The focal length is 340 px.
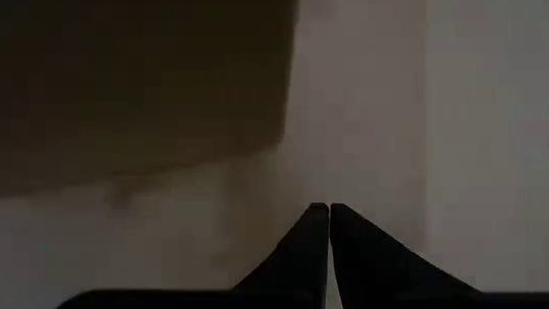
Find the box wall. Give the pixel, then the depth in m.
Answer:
[129, 65], 0.148 m

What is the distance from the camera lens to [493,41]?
15.1cm

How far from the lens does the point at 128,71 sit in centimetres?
14.8

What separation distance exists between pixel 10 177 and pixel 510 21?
23.1cm

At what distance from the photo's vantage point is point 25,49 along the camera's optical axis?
15.0 centimetres

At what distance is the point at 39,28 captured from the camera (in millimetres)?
151

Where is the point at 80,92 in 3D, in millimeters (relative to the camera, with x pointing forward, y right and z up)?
(146, -82, 26)

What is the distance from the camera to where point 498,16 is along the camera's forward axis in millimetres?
154

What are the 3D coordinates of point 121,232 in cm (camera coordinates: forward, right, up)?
(13.4, -6.0, -3.1)

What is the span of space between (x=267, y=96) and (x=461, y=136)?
0.088 meters

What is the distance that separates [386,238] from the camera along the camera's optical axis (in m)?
0.077

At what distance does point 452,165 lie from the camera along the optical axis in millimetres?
141

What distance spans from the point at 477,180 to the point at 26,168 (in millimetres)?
188

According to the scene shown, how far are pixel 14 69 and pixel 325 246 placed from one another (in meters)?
0.152

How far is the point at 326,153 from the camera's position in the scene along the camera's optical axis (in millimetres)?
141
